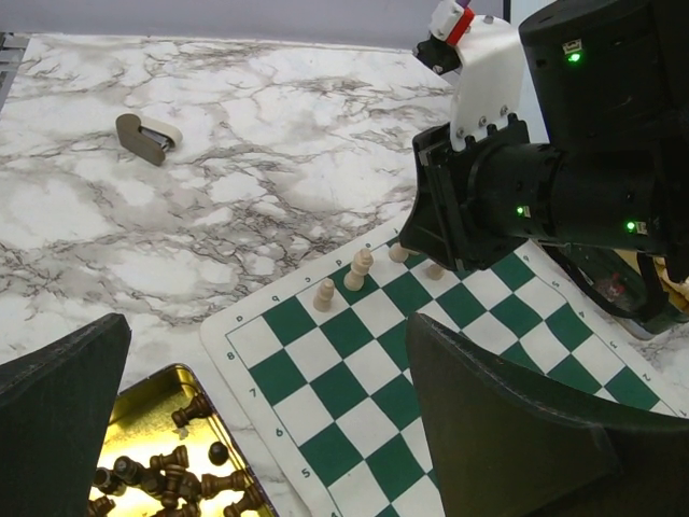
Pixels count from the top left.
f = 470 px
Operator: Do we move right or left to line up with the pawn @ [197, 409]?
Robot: left
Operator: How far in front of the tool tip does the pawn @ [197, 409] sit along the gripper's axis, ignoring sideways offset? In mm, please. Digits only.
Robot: 64
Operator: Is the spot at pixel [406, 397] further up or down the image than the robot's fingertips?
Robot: down
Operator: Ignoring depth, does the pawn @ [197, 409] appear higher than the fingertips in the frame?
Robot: no
